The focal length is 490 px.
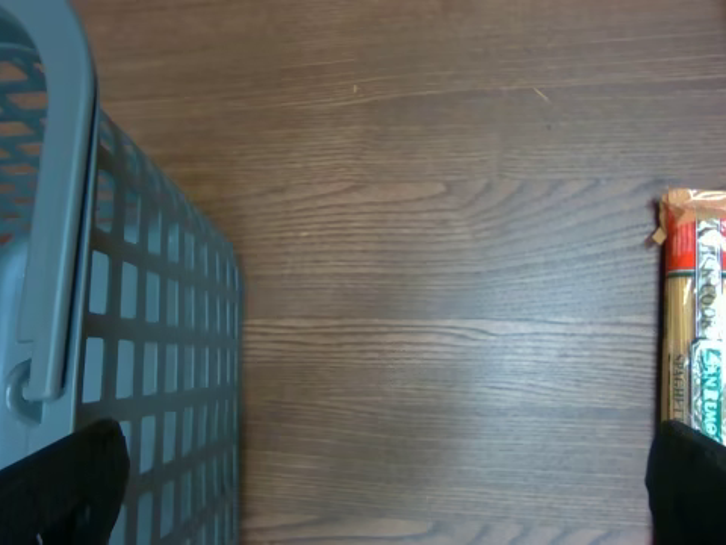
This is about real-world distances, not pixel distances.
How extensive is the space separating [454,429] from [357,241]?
0.596 ft

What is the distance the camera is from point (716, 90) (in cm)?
41.9

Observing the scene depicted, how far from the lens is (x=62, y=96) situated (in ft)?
0.576

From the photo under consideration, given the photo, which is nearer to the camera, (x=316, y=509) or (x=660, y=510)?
(x=660, y=510)

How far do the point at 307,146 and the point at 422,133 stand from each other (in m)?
0.109

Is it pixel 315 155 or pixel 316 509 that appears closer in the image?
pixel 316 509

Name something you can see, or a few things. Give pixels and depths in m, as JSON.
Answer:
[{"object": "long pasta packet", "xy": [725, 326], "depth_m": 0.354}, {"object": "grey slatted basket", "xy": [46, 227], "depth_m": 0.164}]

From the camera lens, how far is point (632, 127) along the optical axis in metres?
0.424

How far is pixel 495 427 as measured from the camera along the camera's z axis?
0.398 meters

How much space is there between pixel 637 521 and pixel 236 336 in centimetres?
35.1

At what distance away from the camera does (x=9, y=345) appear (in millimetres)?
438

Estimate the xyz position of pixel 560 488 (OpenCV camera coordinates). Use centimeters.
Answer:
(15.7, 17.1, 38.2)

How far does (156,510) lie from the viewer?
0.258 metres

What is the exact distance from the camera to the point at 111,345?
22.3 cm

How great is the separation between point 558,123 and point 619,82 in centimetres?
6.7

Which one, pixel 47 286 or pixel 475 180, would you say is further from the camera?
pixel 475 180

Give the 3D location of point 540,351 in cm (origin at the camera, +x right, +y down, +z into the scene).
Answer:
(14.8, 6.6, 40.3)

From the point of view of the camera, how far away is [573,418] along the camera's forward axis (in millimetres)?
390
